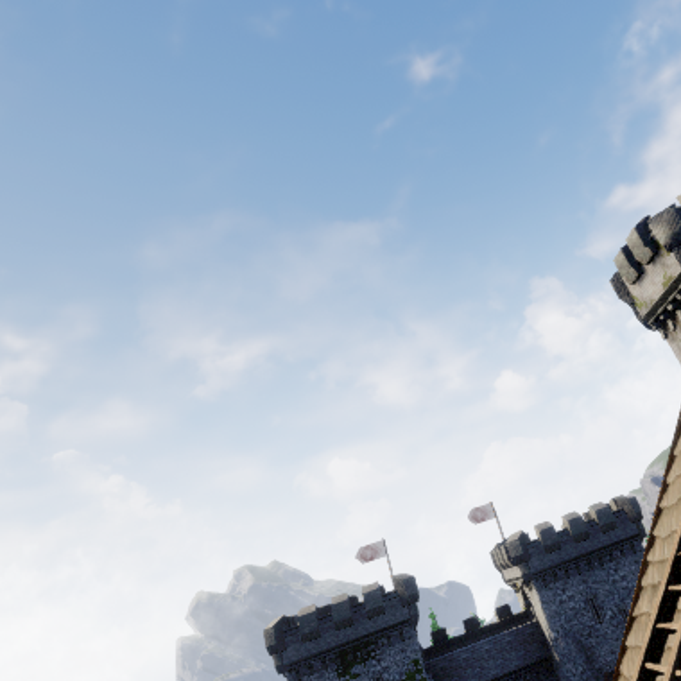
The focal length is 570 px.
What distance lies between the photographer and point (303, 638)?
47118 millimetres

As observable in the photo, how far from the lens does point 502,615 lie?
52.8 metres

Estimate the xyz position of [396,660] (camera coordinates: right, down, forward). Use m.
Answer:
(4.80, 23.57, 46.49)

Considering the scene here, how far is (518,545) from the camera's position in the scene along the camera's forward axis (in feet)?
155

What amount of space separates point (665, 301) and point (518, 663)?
111 ft

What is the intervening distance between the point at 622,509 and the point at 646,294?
84.5 feet

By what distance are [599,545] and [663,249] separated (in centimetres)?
2988

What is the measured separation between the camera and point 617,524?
1864 inches

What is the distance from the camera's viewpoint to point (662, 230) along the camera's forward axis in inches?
1012

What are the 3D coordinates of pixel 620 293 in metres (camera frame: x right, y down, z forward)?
(16.54, -2.84, 31.44)

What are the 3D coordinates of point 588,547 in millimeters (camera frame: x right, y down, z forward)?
(20660, 16686, 46998)

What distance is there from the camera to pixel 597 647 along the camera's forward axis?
44.8 metres

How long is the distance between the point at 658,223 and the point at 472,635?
133ft

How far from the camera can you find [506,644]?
4828 cm

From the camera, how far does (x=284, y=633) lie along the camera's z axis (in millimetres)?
47810

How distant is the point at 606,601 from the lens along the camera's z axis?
150 feet
